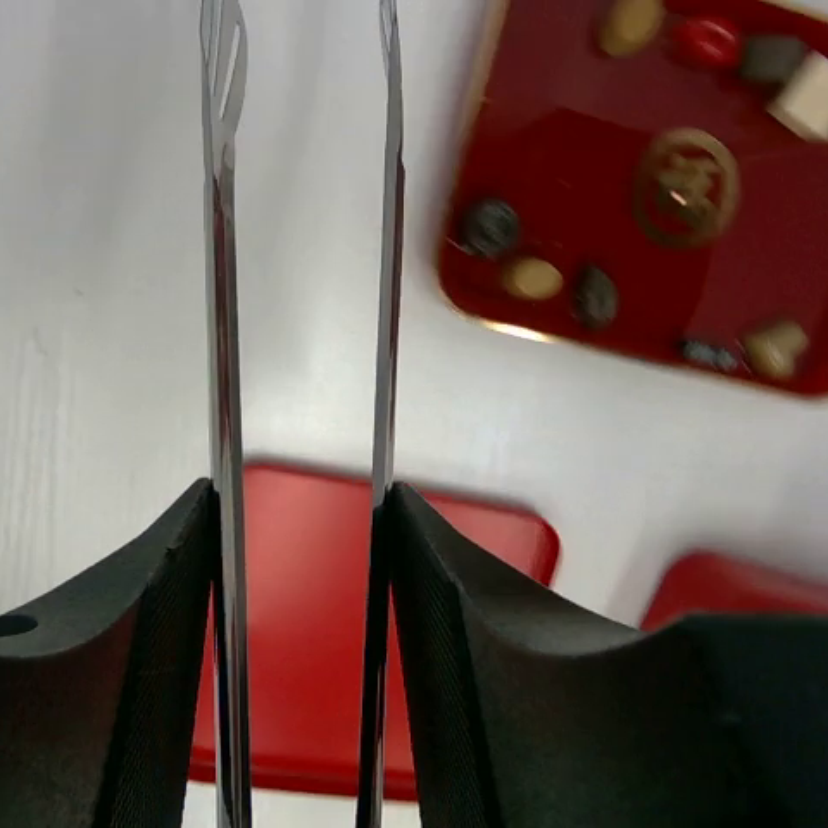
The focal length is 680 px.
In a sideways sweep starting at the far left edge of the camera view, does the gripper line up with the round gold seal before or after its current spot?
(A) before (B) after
(B) after

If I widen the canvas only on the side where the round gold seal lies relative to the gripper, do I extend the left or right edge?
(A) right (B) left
(A) right

